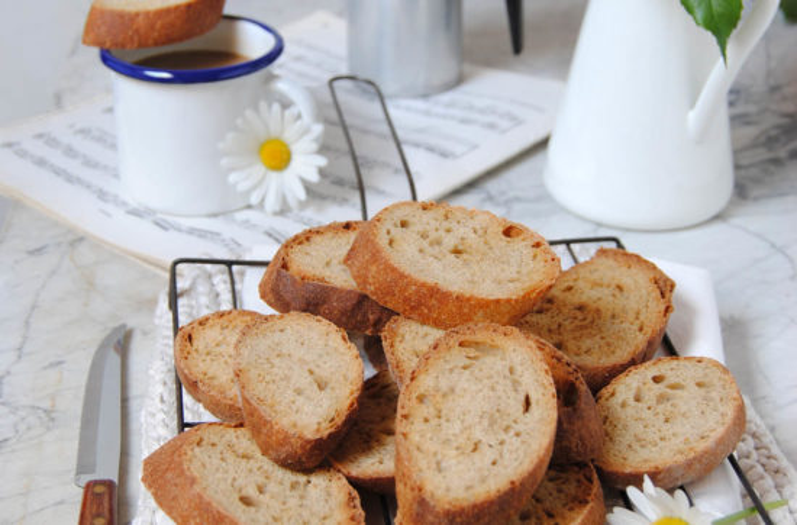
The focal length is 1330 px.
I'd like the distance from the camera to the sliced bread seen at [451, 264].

502 millimetres

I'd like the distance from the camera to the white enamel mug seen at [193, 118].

608 millimetres

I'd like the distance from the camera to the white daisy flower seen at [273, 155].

632 millimetres

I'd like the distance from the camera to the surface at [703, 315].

529 millimetres

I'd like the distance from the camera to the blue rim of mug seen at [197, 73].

595 millimetres

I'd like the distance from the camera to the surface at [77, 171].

664 millimetres

